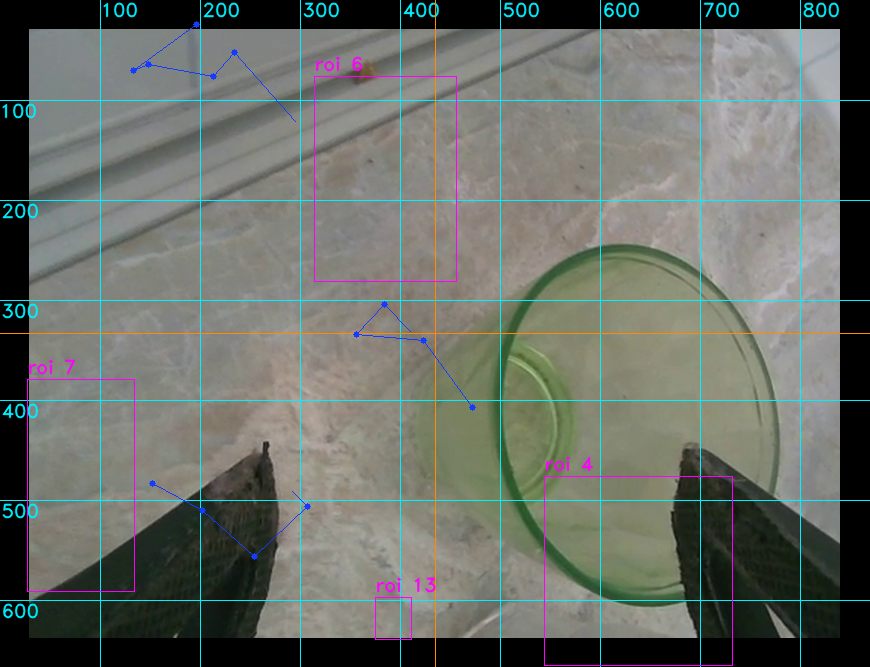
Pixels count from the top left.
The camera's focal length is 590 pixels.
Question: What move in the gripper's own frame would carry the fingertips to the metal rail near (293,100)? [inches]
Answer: left 3.3 in; up 0.9 in; forward 8.3 in

